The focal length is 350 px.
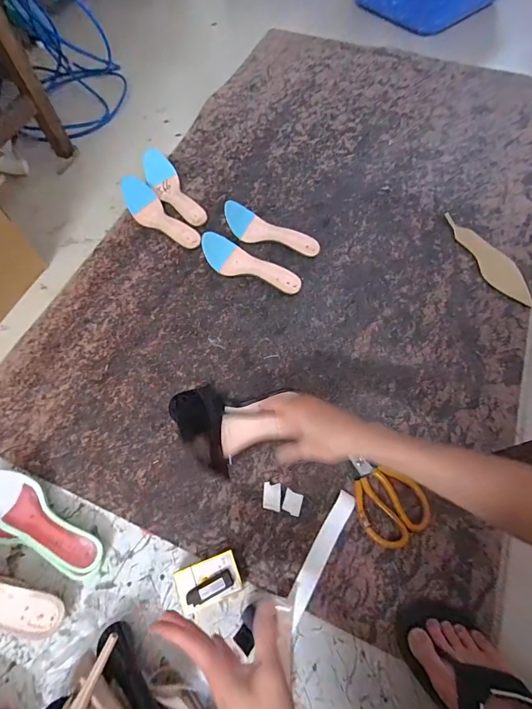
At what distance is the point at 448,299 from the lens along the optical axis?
2.395ft

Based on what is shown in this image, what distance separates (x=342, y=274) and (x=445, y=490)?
0.488 m

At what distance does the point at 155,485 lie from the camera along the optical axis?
0.560m

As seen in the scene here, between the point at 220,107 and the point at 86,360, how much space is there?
81.8cm

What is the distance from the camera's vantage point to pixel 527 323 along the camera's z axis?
70.4cm

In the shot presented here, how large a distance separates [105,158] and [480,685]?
124.2 centimetres

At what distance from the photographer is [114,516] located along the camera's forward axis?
540 millimetres

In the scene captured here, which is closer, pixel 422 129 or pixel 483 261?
pixel 483 261

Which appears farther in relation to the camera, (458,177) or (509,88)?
(509,88)

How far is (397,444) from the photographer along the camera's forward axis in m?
0.415

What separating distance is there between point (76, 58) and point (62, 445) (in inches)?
44.06

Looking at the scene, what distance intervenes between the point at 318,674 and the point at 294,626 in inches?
2.43

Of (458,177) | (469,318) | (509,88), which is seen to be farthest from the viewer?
(509,88)

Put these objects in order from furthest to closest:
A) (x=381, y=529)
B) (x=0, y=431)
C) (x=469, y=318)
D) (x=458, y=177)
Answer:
(x=458, y=177)
(x=469, y=318)
(x=0, y=431)
(x=381, y=529)

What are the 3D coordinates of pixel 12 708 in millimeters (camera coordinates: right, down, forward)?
(-339, 474, 437)

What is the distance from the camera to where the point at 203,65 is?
61.43 inches

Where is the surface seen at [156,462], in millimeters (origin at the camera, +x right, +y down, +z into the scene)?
(-186, 184, 576)

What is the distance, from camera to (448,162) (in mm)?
915

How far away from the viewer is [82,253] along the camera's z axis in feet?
2.594

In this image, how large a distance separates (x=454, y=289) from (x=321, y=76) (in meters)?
0.818

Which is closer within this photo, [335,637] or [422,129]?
[335,637]

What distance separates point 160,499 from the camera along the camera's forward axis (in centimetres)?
55.3

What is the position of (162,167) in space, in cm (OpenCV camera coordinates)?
(-25.2, -45.3, 86.2)
